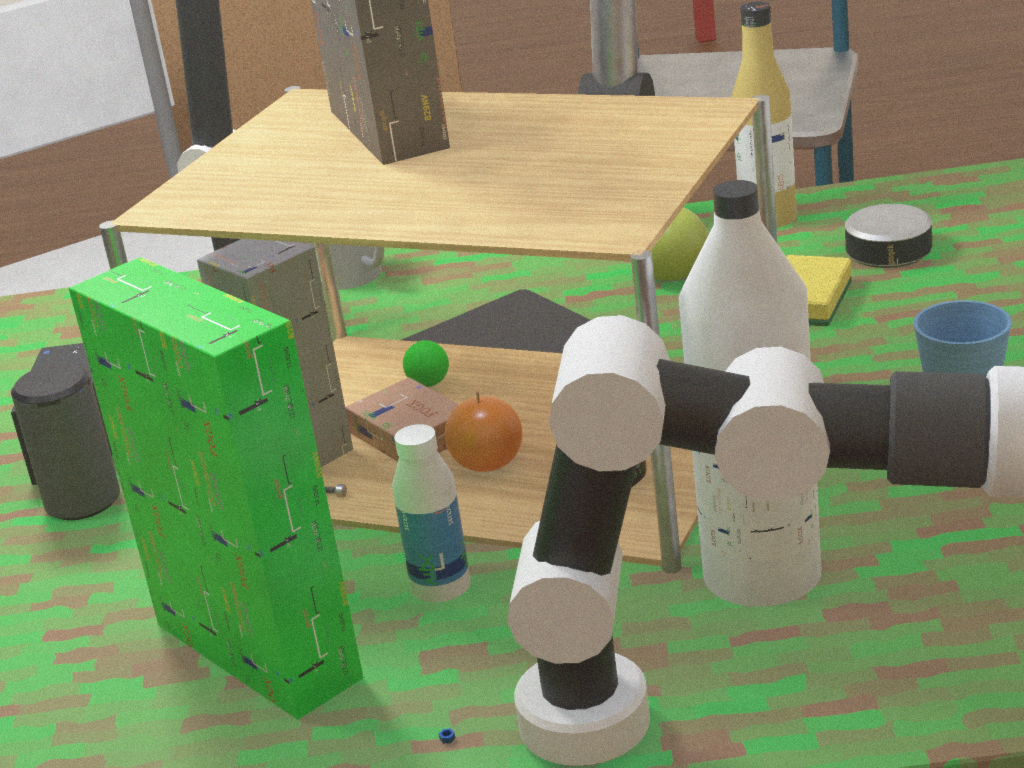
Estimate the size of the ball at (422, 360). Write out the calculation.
True size ≈ 4.2 cm
Endpoints: (405, 352), (446, 372)
Apparent size = sqrt((446 - 405)^2 + (372 - 352)^2) = 46 px
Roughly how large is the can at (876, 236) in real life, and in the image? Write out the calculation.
True size ≈ 8.3 cm
Endpoints: (845, 236), (931, 236)
Apparent size = 931 - 845 = 86 px
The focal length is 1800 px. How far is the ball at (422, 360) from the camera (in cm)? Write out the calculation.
Distance = focal length * true size / apparent size = 1800 * 4.2 / 46 = 164.3 cm
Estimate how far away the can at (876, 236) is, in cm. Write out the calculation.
Distance = focal length * true size / apparent size = 1800 * 8.3 / 86 = 173.7 cm
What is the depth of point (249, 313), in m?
1.18
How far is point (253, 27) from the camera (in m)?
3.03
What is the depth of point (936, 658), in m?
1.24
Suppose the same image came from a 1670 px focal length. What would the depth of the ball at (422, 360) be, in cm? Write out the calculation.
Distance = focal length * true size / apparent size = 1670 * 4.2 / 46 = 152.5 cm
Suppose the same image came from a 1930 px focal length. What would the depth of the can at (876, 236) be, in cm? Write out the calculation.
Distance = focal length * true size / apparent size = 1930 * 8.3 / 86 = 186.3 cm
